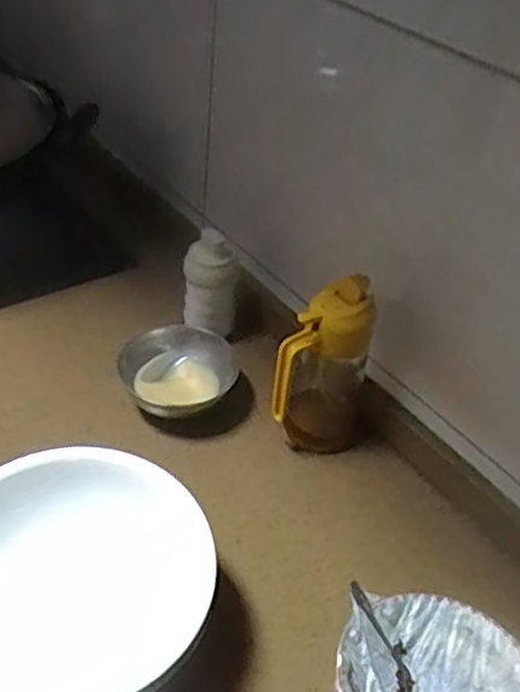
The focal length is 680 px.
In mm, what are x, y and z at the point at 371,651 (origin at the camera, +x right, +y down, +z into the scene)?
(88, 240, 523)

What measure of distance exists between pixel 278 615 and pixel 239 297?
0.39m

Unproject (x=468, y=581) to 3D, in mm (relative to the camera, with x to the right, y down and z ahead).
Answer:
(195, 221, 640)

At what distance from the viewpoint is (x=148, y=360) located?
783 millimetres

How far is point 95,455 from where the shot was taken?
565mm

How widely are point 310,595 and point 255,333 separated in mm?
362

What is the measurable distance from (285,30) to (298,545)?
71.3 centimetres

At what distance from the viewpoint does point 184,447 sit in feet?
2.37

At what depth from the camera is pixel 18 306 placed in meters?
0.88

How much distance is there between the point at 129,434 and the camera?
2.402 feet

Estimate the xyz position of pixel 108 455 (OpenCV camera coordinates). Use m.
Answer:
(-0.128, 0.092, 0.564)

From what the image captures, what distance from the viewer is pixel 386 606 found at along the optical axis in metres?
0.55

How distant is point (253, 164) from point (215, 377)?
0.40 metres

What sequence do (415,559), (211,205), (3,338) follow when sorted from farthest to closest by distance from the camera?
(211,205), (3,338), (415,559)

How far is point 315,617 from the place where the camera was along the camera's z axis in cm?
58.9

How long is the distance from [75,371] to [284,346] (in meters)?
0.29

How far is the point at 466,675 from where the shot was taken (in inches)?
20.46

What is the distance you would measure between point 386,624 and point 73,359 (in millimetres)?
490

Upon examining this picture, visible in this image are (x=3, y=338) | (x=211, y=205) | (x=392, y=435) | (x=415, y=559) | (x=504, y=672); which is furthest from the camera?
(x=211, y=205)

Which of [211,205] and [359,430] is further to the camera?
[211,205]

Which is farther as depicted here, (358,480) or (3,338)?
(3,338)

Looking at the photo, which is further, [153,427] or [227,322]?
[227,322]

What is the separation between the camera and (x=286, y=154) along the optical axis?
3.608 feet
